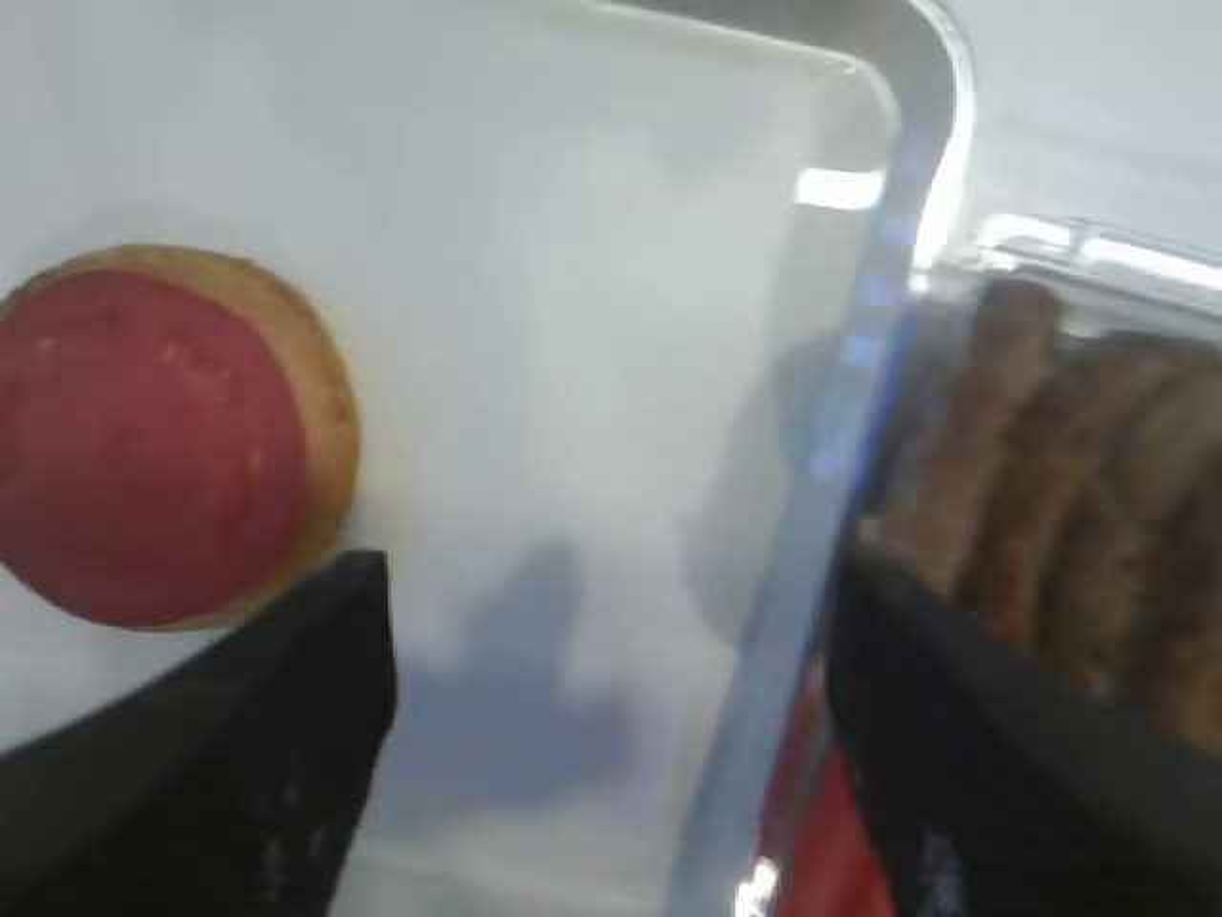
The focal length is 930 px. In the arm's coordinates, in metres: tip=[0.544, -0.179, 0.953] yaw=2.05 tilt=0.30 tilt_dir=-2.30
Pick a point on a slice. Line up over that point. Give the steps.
Slice: at (138, 438)
Spot straight below the gripper: (661, 480)
Gap right in the image ≈ -0.122 m
Gap up in the image ≈ 0.013 m
Image right, in the arm's axes = (cos(yaw), sin(yaw)) = (cos(2.05), sin(2.05)) = (-0.461, 0.887)
Image up, in the arm's axes = (-sin(yaw), cos(yaw)) = (-0.887, -0.461)
Move = gap right × image right + gap up × image up = -0.122 × (-0.461, 0.887) + 0.013 × (-0.887, -0.461) = (0.045, -0.114) m
Target = tip + move = (0.544, -0.179) + (0.045, -0.114) = (0.589, -0.293) m
Length of the move = √(0.045² + (-0.114)²) = 0.123 m
Lined up already (within 0.02 m)? 0.123 ≥ 0.02, so no
